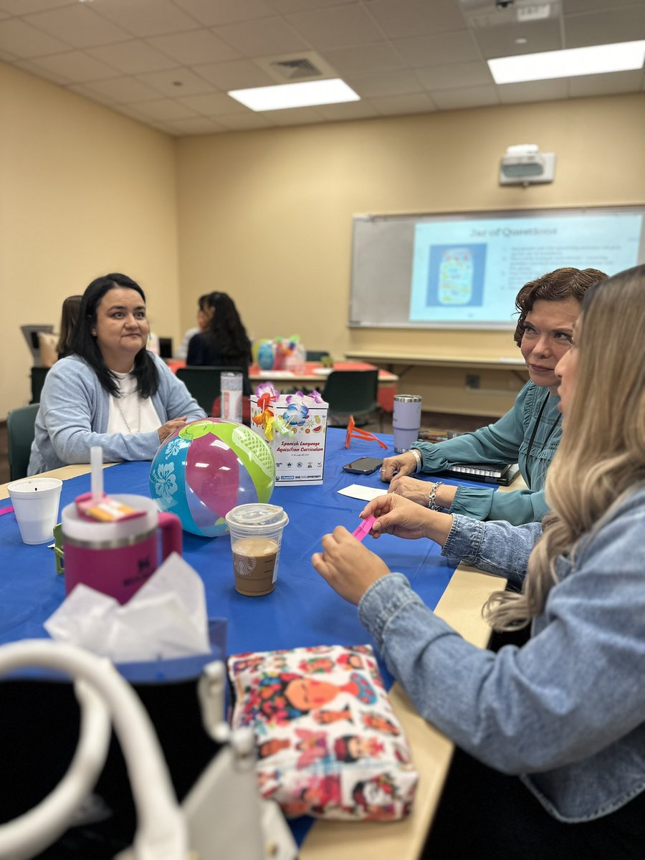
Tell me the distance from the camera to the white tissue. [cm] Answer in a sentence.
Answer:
Its depth is about 70.2 cm.
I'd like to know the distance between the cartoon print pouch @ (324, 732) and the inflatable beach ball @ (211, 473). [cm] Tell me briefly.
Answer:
Roughly 62.5 cm in a straight line.
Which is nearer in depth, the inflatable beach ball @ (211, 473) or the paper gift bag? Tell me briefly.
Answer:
Looks like the inflatable beach ball.
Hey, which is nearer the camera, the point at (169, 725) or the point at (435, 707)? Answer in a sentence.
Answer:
The point at (169, 725) is in front.
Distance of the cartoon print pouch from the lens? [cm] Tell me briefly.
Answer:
74.2 cm or so.
